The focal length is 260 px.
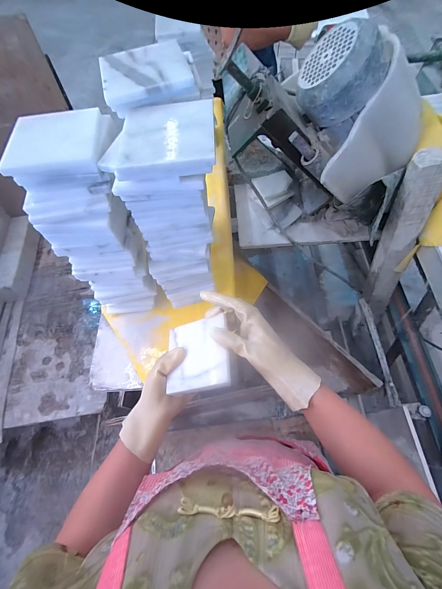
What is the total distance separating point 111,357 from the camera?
55.6 cm

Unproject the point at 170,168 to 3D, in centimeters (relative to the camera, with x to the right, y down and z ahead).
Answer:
(-5.1, -12.7, 26.6)

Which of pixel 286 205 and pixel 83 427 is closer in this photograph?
pixel 286 205

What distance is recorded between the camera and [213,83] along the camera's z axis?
2.297 ft

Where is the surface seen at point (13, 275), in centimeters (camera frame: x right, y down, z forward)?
(-98.4, -8.9, 125.2)

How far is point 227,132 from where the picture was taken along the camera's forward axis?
0.626 metres

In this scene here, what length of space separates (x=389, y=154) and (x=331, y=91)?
0.659 feet

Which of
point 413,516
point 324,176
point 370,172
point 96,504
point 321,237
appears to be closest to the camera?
point 413,516

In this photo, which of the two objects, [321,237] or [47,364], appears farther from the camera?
[47,364]

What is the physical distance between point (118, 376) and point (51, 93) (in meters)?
1.158

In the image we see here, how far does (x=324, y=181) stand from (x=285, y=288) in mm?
1015

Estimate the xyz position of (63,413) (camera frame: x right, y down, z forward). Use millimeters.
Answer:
(-614, 464, 1029)

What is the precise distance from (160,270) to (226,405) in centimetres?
101.2

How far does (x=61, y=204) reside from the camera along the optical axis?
33.0 centimetres

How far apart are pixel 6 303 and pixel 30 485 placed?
2.717ft

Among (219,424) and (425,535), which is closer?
(425,535)

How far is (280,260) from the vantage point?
5.167 feet

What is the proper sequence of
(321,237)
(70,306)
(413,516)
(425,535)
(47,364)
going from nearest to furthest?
(425,535) < (413,516) < (321,237) < (47,364) < (70,306)

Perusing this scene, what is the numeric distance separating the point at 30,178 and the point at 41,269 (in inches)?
48.58

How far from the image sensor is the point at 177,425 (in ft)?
3.878

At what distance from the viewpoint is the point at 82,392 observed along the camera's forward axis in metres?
1.051

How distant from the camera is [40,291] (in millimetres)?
1298

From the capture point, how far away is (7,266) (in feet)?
4.112
